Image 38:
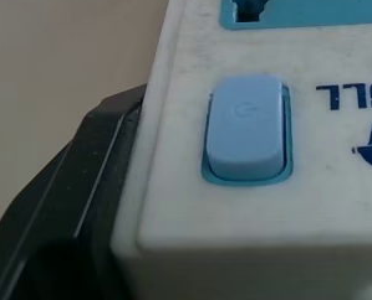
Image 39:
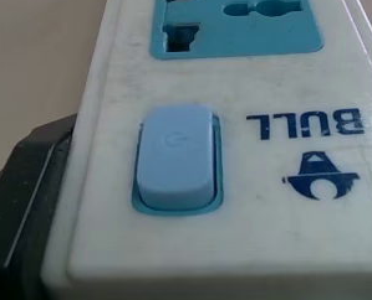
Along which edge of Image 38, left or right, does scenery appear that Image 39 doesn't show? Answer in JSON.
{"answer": "left"}

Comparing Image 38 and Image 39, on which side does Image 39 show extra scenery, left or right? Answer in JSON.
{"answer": "right"}

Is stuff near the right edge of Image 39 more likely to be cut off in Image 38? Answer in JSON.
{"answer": "yes"}

